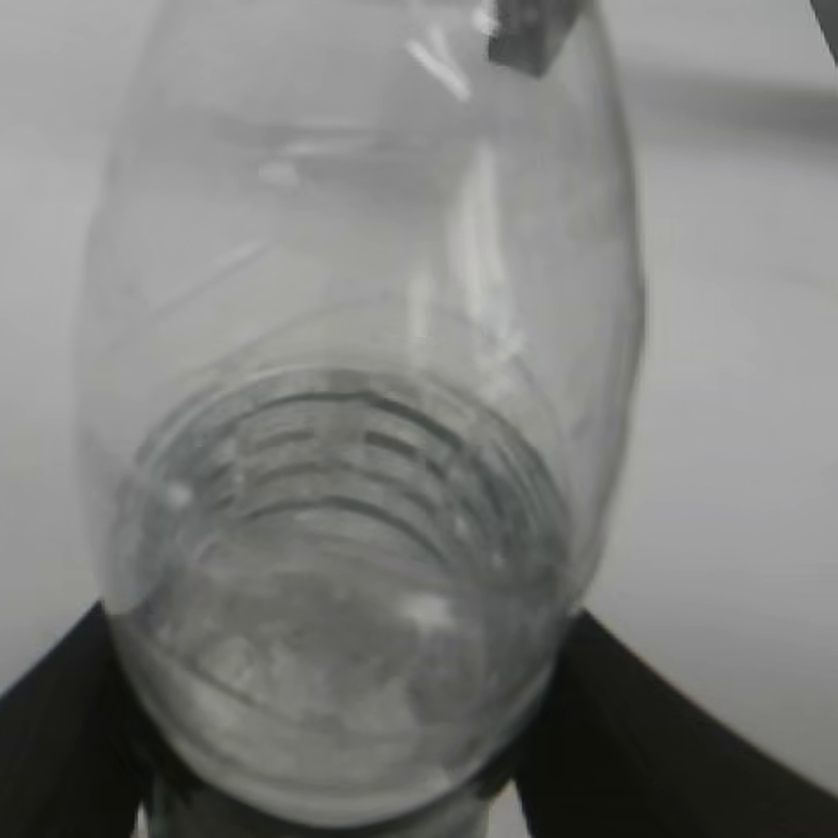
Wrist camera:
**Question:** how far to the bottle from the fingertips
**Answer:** 21.5 centimetres

